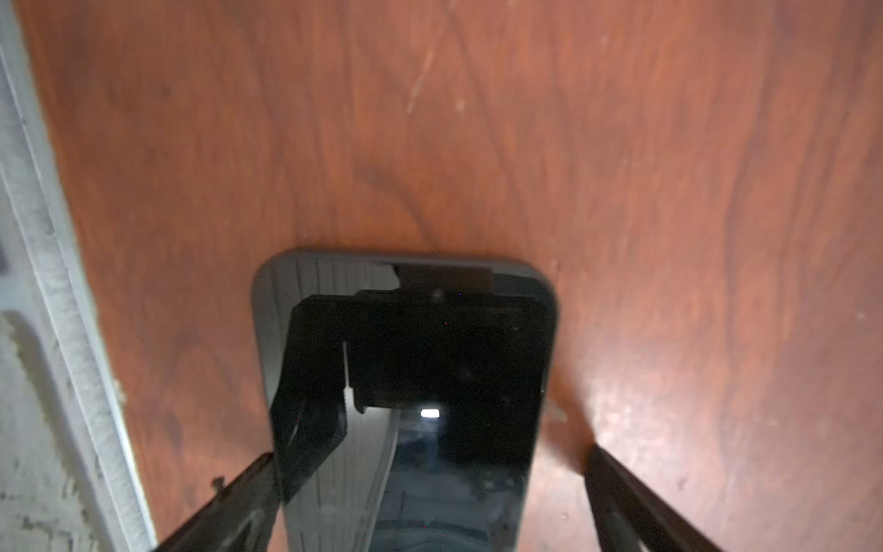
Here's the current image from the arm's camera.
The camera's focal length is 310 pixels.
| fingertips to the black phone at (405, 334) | 4 centimeters |
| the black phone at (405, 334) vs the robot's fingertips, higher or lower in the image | higher |
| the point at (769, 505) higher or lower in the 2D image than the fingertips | lower |
